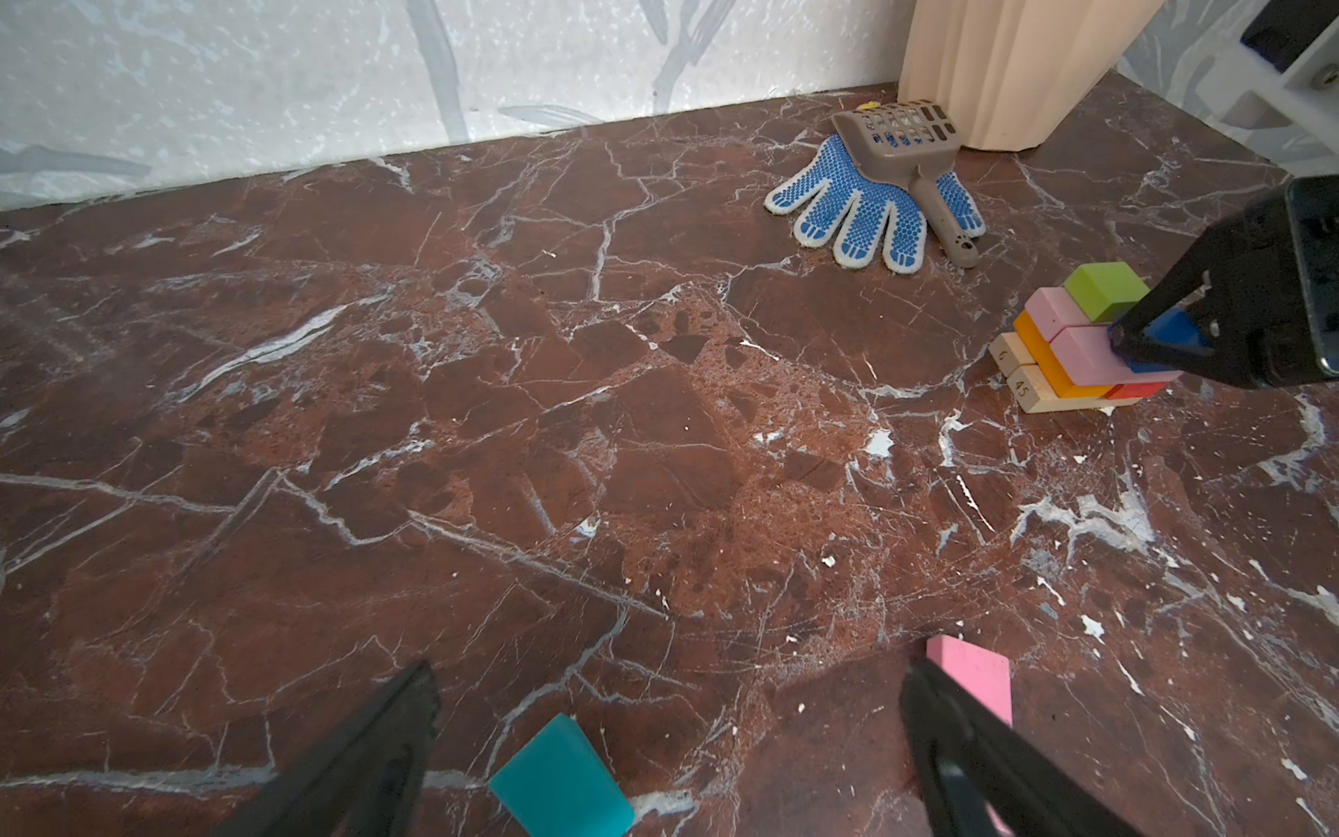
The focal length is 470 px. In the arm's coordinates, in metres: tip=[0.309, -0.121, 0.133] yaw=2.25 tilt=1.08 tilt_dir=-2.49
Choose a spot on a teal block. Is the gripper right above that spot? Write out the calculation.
Teal block: pixel (555, 789)
Spot straight below the gripper: (651, 731)
Offset right in the picture ~ -0.033 m
Offset up in the picture ~ -0.017 m
Picture right, in the arm's axes = (cos(yaw), sin(yaw)) = (cos(2.25), sin(2.25)) = (-0.628, 0.778)
Picture up, in the arm's axes = (-sin(yaw), cos(yaw)) = (-0.778, -0.628)
Move = offset right * picture right + offset up * picture up = -0.033 * (-0.628, 0.778) + (-0.017) * (-0.778, -0.628) = (0.034, -0.015) m
Goal = tip + move = (0.309, -0.121) + (0.034, -0.015) = (0.343, -0.136) m
Length of the move = sqrt(0.034**2 + (-0.015)**2) = 0.037 m
Lined up (within 0.02 m)? 0.037 >= 0.02, so no
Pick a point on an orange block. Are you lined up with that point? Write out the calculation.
Orange block: pixel (1025, 326)
Spot straight below the gripper: (651, 731)
Offset right in the picture ~ 0.235 m
Offset up in the picture ~ 0.199 m
Picture right, in the arm's axes = (cos(yaw), sin(yaw)) = (cos(2.25), sin(2.25)) = (-0.628, 0.778)
Picture up, in the arm's axes = (-sin(yaw), cos(yaw)) = (-0.778, -0.628)
Move = offset right * picture right + offset up * picture up = 0.235 * (-0.628, 0.778) + 0.199 * (-0.778, -0.628) = (-0.302, 0.058) m
Goal = tip + move = (0.309, -0.121) + (-0.302, 0.058) = (0.007, -0.063) m
Length of the move = sqrt((-0.302)**2 + 0.058**2) = 0.308 m
Lined up (within 0.02 m)? 0.308 >= 0.02, so no
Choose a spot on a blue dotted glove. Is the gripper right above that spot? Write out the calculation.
Blue dotted glove: pixel (872, 204)
Spot straight below the gripper: (651, 731)
Offset right in the picture ~ 0.180 m
Offset up in the picture ~ 0.342 m
Picture right, in the arm's axes = (cos(yaw), sin(yaw)) = (cos(2.25), sin(2.25)) = (-0.628, 0.778)
Picture up, in the arm's axes = (-sin(yaw), cos(yaw)) = (-0.778, -0.628)
Move = offset right * picture right + offset up * picture up = 0.180 * (-0.628, 0.778) + 0.342 * (-0.778, -0.628) = (-0.379, -0.075) m
Goal = tip + move = (0.309, -0.121) + (-0.379, -0.075) = (-0.070, -0.196) m
Length of the move = sqrt((-0.379)**2 + (-0.075)**2) = 0.386 m
Lined up (within 0.02 m)? 0.386 >= 0.02, so no
